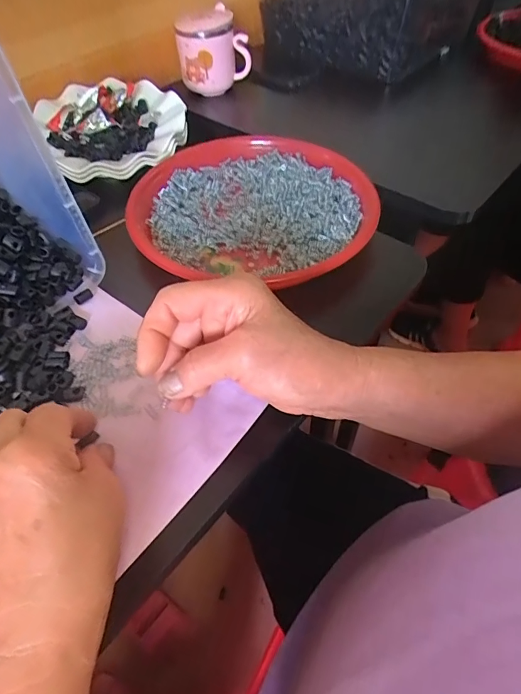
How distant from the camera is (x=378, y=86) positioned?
625 millimetres

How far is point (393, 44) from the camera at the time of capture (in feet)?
1.893

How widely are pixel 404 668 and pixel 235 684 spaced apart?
2.589 ft

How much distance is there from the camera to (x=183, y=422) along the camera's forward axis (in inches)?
12.02

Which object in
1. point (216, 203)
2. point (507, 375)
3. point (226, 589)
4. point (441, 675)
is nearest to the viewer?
point (441, 675)

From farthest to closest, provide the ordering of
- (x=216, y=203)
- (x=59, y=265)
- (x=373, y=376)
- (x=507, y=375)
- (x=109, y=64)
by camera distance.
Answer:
1. (x=109, y=64)
2. (x=216, y=203)
3. (x=59, y=265)
4. (x=507, y=375)
5. (x=373, y=376)

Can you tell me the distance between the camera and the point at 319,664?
26.9cm

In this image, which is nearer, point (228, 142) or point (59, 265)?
point (59, 265)

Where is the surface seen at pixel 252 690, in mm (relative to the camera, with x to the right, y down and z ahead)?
(-13, 530, 674)

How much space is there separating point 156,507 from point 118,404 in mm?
80

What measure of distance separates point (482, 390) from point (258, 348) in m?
0.161

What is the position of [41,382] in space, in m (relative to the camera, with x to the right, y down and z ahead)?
(-0.162, 0.026, 0.322)

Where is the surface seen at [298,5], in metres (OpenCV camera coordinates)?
(0.056, -0.505, 0.646)

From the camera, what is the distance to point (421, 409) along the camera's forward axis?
0.925 feet

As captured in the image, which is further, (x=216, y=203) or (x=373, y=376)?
(x=216, y=203)

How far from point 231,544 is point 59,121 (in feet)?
2.608

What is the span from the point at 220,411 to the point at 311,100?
1.853 feet

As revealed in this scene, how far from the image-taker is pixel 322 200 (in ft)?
1.446

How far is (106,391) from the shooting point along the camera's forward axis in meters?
0.321

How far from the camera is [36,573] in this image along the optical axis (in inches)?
7.35

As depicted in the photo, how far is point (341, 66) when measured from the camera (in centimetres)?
64.0

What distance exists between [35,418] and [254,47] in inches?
30.72

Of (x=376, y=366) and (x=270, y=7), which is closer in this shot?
(x=376, y=366)
